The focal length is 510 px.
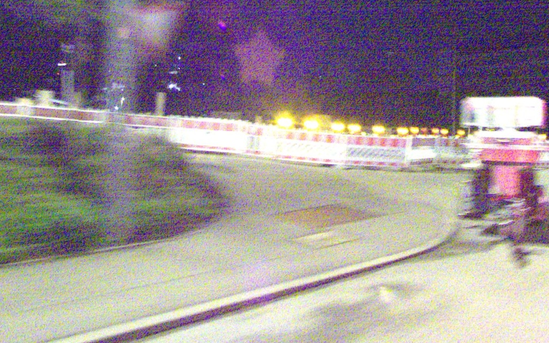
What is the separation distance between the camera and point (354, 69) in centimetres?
4225

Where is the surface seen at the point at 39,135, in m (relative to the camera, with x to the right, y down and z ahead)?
(-4.18, -0.60, 8.61)

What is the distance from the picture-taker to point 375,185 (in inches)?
461

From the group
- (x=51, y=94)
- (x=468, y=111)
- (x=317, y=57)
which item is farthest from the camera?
(x=317, y=57)

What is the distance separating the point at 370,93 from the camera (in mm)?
40809

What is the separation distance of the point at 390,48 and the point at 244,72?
14.1m

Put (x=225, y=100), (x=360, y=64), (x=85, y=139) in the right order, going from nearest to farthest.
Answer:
(x=85, y=139), (x=225, y=100), (x=360, y=64)

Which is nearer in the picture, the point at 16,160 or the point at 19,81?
the point at 16,160

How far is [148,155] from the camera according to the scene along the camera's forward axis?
385 inches

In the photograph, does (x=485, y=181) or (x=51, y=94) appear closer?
(x=485, y=181)

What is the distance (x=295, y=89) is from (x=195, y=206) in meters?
40.6

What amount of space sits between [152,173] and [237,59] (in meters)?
26.0

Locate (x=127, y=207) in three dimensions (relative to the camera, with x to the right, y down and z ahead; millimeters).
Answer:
(-2194, 514, 7433)

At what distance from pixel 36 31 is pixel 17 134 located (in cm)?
5188

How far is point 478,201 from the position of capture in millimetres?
8084

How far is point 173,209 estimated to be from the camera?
7.91 meters

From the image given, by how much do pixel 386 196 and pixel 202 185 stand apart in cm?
370

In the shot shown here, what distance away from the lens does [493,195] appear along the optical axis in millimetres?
8037

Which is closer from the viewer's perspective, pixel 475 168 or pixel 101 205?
pixel 101 205

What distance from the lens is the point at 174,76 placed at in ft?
125

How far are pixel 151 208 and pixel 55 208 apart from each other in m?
1.38

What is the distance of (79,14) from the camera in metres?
8.91

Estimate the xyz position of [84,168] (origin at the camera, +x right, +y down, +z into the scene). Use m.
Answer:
(-3.22, -0.04, 8.31)
